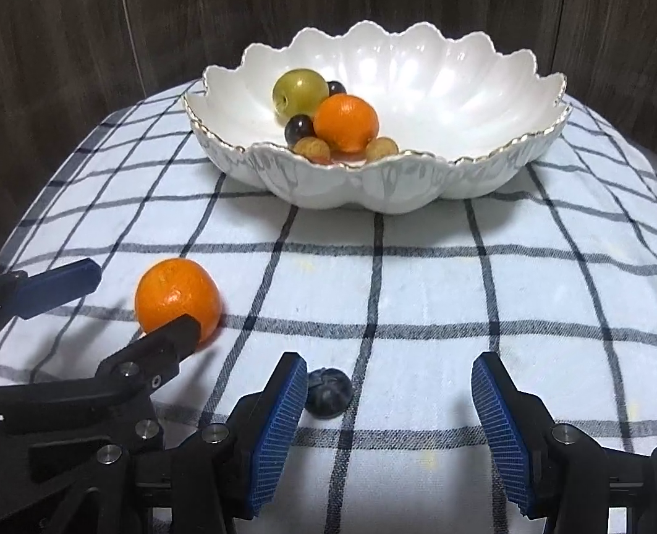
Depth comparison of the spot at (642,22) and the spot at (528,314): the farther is the spot at (642,22).
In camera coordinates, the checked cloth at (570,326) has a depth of 16 cm.
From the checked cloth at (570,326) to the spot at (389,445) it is 11 cm.
